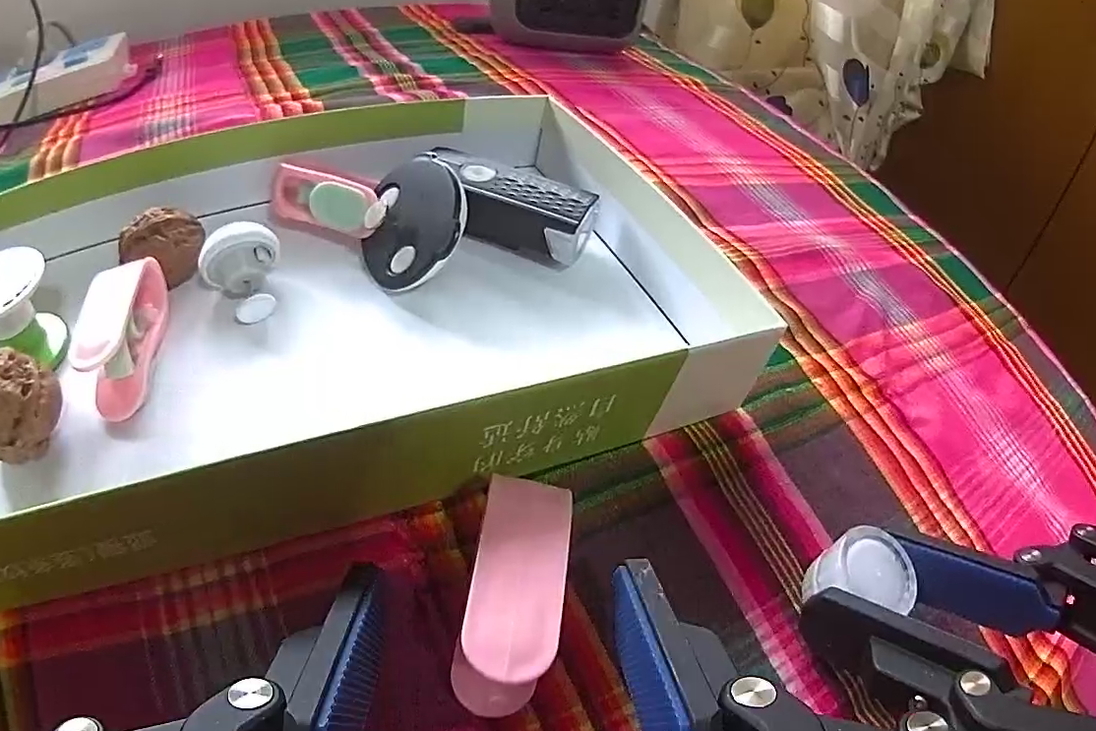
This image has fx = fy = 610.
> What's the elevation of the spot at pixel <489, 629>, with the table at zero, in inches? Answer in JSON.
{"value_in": 0.9}
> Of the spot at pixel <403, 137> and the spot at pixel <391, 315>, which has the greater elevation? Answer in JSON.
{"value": "spot at pixel <403, 137>"}
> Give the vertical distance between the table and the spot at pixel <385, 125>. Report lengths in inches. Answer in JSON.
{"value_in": 1.1}
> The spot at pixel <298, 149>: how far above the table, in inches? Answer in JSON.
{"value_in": 0.9}
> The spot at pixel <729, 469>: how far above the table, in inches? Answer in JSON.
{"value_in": 0.0}
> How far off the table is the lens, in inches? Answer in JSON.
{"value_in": 4.9}
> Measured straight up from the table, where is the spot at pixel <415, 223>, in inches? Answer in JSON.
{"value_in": 0.9}
